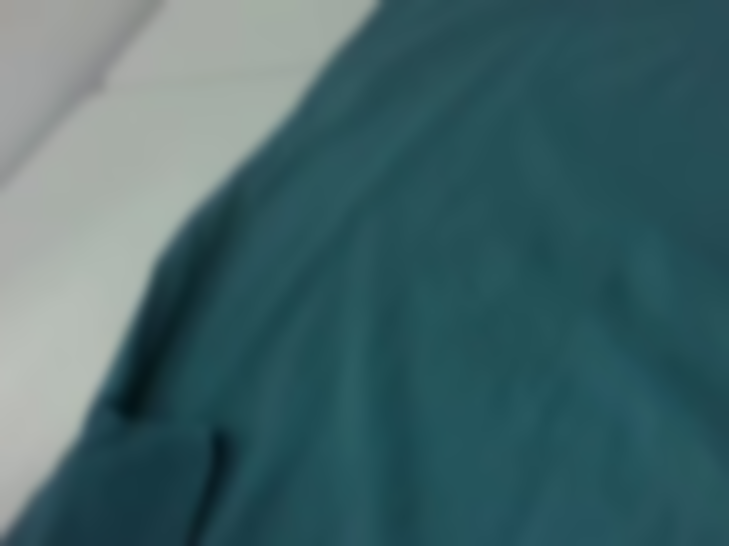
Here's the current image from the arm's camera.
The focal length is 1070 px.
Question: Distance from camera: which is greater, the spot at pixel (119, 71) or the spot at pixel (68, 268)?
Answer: The spot at pixel (119, 71).

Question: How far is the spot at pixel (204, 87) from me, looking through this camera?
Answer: 28.9 inches.

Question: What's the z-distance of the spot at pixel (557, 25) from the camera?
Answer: 20.3 inches.

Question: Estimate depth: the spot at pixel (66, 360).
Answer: 23.1 inches.

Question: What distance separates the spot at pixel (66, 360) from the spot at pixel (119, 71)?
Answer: 13.8 inches.

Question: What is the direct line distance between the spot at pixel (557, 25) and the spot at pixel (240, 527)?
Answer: 11.0 inches.

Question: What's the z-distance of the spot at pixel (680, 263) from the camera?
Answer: 14.3 inches.

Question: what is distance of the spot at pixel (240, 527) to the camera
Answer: 15.6 inches.

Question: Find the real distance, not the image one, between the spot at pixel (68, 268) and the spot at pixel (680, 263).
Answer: 16.5 inches.

